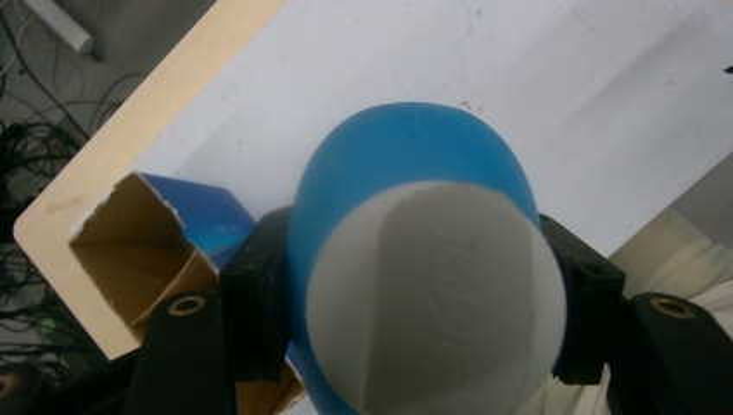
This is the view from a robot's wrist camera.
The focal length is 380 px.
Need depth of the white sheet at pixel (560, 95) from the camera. Approx. 0.441m.
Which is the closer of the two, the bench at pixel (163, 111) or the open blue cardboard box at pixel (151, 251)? The open blue cardboard box.
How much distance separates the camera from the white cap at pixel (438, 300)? Approx. 0.060m.
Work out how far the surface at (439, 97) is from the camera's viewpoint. Approx. 0.460m.
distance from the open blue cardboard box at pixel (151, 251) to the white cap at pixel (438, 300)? Approx. 0.462m.
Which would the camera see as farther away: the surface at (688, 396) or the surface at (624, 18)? The surface at (624, 18).
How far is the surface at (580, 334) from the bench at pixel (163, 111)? Approx. 0.568m.
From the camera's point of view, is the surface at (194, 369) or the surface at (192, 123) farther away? The surface at (192, 123).
